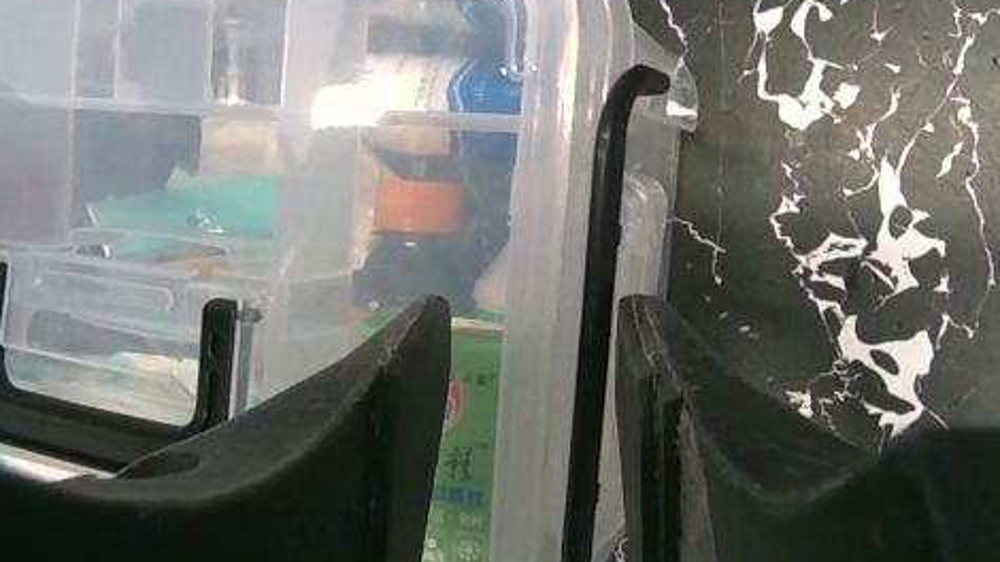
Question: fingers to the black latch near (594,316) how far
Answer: roughly 1.2 centimeters

